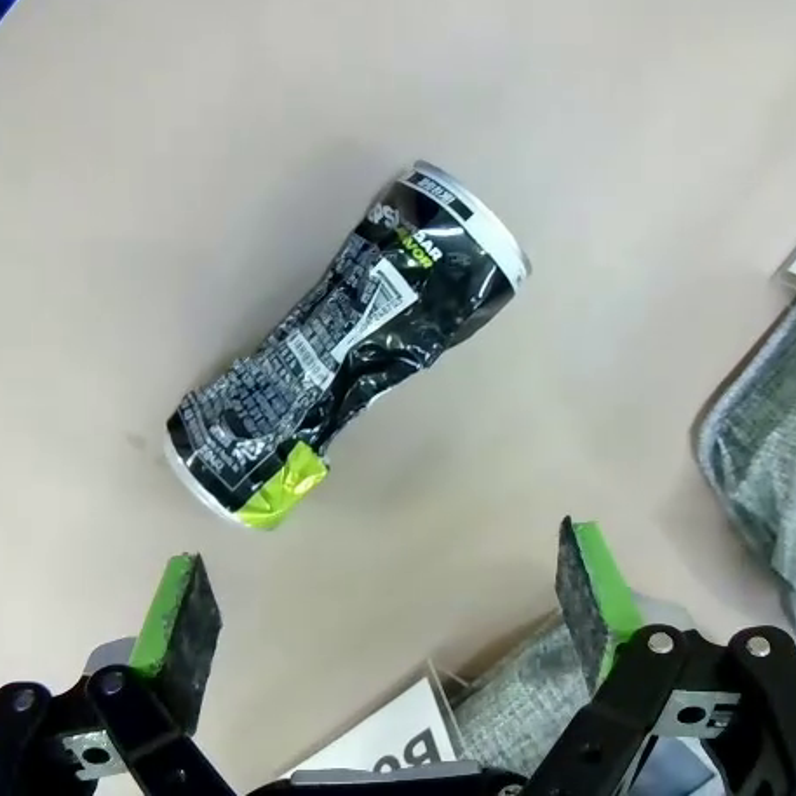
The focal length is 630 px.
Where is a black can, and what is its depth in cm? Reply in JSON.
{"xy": [349, 345], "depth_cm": 19.6}
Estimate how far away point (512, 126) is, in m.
0.22
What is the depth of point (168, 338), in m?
0.24
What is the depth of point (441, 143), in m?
0.23
